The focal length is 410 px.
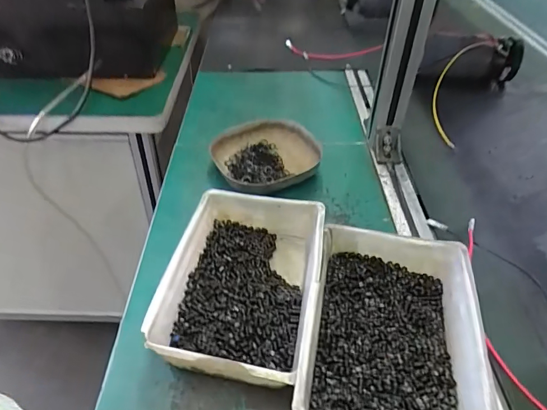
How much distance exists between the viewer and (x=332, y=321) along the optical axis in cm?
37.0

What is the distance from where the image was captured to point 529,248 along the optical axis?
1.539 feet

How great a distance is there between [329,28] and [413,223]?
0.690m

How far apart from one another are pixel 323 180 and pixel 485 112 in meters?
0.325

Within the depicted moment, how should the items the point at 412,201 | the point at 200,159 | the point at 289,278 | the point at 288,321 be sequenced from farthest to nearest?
the point at 200,159
the point at 412,201
the point at 289,278
the point at 288,321

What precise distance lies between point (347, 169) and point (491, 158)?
211 mm

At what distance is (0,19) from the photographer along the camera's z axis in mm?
697

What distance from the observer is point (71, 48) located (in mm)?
689

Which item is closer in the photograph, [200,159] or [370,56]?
[200,159]

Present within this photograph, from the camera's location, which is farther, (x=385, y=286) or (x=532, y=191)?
(x=532, y=191)

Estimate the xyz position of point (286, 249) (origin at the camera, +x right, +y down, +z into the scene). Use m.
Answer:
(0.015, 0.051, 0.464)

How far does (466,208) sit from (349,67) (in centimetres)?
40.6

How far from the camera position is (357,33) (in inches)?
40.64

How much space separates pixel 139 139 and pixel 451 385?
58.2 centimetres

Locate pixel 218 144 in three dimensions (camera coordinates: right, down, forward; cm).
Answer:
(-8.1, -8.8, 59.3)

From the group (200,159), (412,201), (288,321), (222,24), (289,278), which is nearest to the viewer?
(288,321)

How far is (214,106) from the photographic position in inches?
29.70

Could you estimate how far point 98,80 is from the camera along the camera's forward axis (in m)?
0.732

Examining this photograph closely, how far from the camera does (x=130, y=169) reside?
74.7 centimetres

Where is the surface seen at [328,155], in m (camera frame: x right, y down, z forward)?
(0.080, -0.072, 0.597)

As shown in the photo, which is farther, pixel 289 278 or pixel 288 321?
pixel 289 278

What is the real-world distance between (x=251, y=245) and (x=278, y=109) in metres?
0.413

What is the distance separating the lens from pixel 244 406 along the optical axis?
1.120 feet
